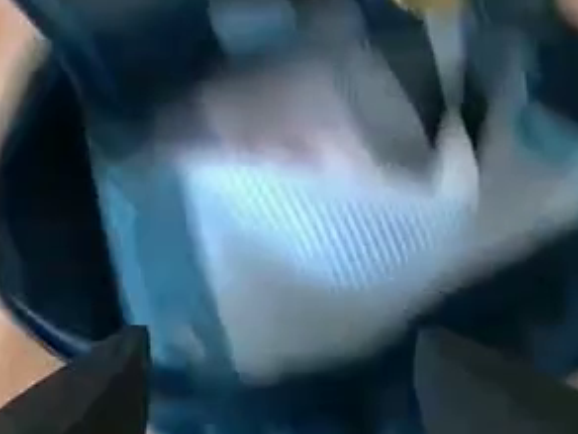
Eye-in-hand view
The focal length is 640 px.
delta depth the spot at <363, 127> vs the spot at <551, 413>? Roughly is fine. The spot at <363, 127> sits 20cm further back.
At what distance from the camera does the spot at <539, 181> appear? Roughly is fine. Looks like 27cm.
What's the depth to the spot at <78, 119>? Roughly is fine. The spot at <78, 119> sits about 28cm away.
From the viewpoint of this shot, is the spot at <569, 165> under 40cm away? Yes.
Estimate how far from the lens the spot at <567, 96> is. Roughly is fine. 27cm, roughly.
